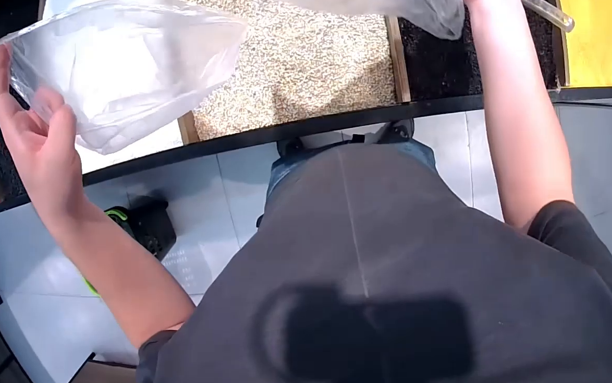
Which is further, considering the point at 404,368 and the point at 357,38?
the point at 357,38

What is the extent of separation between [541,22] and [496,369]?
66.8cm

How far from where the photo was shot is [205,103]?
58.9 centimetres

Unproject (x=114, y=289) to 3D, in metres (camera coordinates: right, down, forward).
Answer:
(-0.200, 0.100, 0.277)

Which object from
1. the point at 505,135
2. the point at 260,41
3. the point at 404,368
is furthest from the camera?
the point at 260,41

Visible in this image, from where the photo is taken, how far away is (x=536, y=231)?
0.24 m

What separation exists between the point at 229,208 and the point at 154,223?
1.347 ft

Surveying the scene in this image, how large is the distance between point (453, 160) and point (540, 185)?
124.6 cm

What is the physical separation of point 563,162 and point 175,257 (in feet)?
5.99

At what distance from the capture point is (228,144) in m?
0.60

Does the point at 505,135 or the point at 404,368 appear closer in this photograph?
the point at 404,368

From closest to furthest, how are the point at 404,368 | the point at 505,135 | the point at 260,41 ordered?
the point at 404,368
the point at 505,135
the point at 260,41

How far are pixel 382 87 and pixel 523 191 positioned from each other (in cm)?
35.8

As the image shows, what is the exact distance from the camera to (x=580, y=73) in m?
0.48

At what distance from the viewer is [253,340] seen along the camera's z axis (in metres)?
0.20

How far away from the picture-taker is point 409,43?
0.51 metres

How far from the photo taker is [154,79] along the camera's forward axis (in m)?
0.36

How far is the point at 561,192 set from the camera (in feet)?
0.84

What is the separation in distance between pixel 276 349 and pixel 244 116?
0.47 m

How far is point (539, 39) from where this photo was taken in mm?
475

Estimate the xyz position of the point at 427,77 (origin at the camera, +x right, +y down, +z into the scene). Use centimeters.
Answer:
(21.7, -20.9, 52.7)

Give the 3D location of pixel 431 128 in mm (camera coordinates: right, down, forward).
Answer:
(619, -314, 1484)
